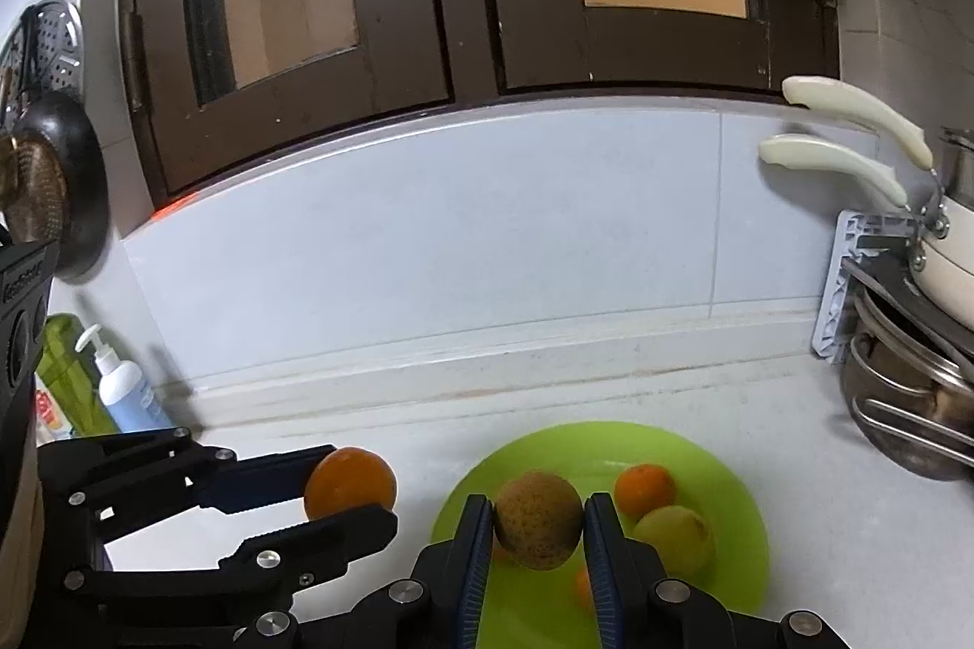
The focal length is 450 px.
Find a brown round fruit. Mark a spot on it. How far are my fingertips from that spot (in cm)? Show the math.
Where the fingertips would meet: at (541, 508), depth ≈ 12.9 cm
Brown round fruit: at (537, 507), depth ≈ 11.5 cm
Forward = object depth - fingertip depth = 11.5 - 12.9 = -1.4 cm
Right of the fingertips ≈ -0.1 cm
Down from the fingertips ≈ -0.4 cm
Straight-line distance = √(forward² + right² + down²) = √((-1.4)² + (-0.1)² + (-0.4)²) = 1.5 cm
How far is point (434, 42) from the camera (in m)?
0.297
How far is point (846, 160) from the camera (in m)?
0.250
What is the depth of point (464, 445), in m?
0.375
